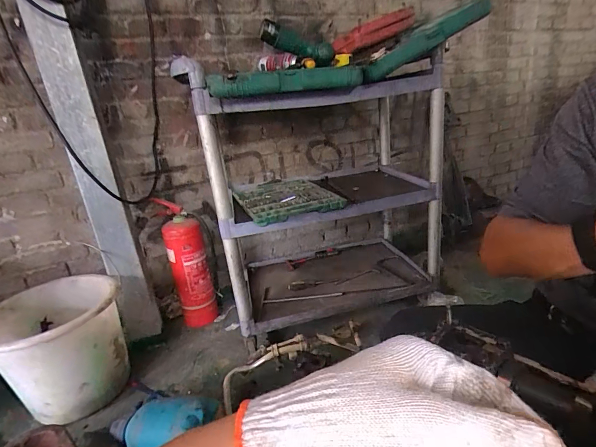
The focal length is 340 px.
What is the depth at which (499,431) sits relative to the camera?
0.466 ft

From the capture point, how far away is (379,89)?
0.885 meters

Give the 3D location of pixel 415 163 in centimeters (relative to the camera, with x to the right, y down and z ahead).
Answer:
(59.2, -30.3, 167.0)

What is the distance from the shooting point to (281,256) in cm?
147.0

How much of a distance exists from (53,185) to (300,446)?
1279 mm

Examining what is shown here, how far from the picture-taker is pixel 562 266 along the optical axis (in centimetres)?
38.5

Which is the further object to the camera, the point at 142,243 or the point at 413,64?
the point at 142,243

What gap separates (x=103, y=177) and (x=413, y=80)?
913 mm

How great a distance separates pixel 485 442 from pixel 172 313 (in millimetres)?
1362

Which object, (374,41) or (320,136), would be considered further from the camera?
(320,136)

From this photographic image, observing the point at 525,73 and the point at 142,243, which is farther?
the point at 525,73

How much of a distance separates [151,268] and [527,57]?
2223 millimetres

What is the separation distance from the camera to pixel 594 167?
41.5 cm

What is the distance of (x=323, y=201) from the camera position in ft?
3.154

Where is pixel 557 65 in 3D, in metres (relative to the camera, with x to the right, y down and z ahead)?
(1.580, -0.961, 1.969)

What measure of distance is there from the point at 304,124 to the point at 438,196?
608 millimetres

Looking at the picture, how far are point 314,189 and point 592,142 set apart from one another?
75.2 centimetres

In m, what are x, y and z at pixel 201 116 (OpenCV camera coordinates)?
(-0.224, -0.251, 0.817)

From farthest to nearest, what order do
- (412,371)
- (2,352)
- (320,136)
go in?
(320,136) → (2,352) → (412,371)

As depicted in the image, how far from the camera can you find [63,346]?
2.875ft

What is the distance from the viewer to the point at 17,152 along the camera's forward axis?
3.564ft

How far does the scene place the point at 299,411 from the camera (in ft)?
0.514

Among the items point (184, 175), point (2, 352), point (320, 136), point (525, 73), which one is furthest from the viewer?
point (525, 73)
